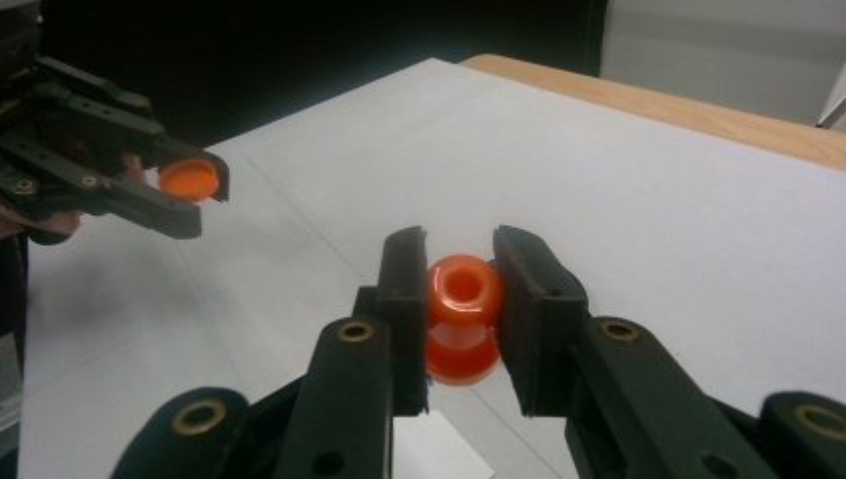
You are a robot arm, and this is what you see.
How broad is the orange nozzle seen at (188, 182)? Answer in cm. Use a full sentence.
The orange nozzle seen at (188, 182) is roughly 2.7 centimeters across.
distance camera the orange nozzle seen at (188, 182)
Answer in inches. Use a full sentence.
From the lens, the orange nozzle seen at (188, 182) is about 8.3 inches away.
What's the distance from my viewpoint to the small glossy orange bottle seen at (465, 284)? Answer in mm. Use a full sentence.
Along the camera's viewing axis, the small glossy orange bottle seen at (465, 284) is 94 millimeters out.
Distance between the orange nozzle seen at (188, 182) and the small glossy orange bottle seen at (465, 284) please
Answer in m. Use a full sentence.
Taking depth into account, the orange nozzle seen at (188, 182) and the small glossy orange bottle seen at (465, 284) are 0.175 meters apart.
